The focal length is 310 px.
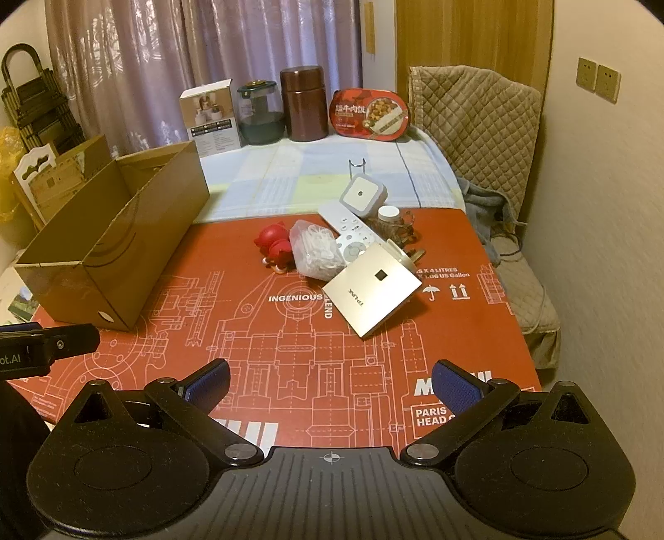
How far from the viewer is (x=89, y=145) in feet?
3.01

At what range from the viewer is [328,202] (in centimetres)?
48.7

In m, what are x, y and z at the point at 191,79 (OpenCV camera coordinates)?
(-0.746, -1.104, 1.260)

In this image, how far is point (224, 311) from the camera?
1.220 ft

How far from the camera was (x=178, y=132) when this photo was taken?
59.27 inches

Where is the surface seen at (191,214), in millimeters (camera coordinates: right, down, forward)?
(-251, -132, 510)

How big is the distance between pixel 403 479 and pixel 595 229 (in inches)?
35.38

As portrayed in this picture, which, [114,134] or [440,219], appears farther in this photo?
[114,134]

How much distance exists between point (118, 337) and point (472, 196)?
91.4 centimetres

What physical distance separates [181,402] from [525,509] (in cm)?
8.5

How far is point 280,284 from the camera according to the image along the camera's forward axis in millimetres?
399

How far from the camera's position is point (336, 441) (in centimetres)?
25.7

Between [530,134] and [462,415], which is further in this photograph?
[530,134]

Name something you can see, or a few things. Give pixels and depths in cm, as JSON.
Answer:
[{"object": "small white-capped jar", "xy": [389, 216], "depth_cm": 43.4}, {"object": "quilted chair", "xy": [477, 133], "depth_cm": 73.0}, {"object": "white TP-Link box", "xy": [372, 293], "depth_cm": 34.3}, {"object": "white remote", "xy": [349, 229], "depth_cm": 44.3}, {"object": "red toy", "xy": [274, 245], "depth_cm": 40.4}]

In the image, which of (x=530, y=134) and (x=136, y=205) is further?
(x=530, y=134)

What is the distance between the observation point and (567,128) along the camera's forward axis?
0.62 m

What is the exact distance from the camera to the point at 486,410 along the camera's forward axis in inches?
2.79

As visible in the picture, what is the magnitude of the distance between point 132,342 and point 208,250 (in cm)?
18.7
